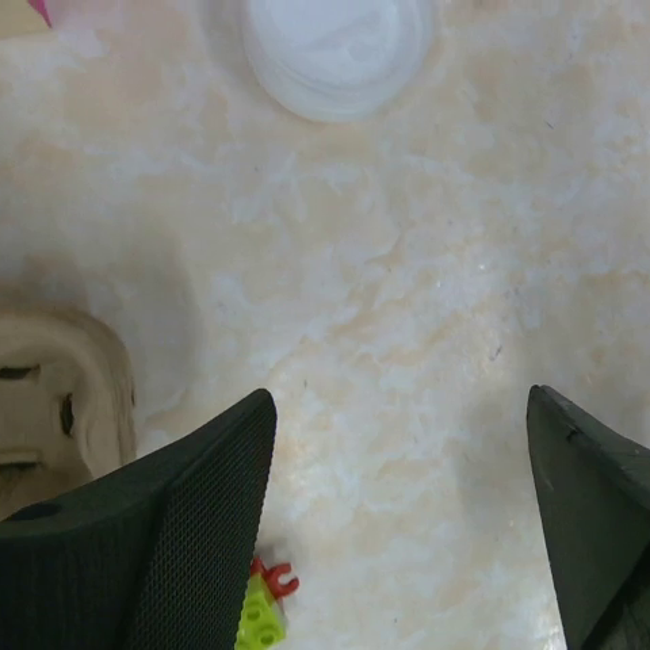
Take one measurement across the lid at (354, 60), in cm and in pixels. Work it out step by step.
Real span ≈ 9.1 cm
Opposite edges: (248, 60), (423, 60)
Span in the image = 423 - 248 = 175 px
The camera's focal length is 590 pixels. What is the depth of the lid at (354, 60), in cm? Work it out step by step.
Depth = focal length · real span / span in the image = 590 · 9.1 / 175 = 30.7 cm
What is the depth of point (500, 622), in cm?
39.4
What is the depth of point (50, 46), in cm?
29.1
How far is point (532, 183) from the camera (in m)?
0.365
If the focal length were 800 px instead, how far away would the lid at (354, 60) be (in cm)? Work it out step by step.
Depth = focal length · real span / span in the image = 800 · 9.1 / 175 = 41.6 cm
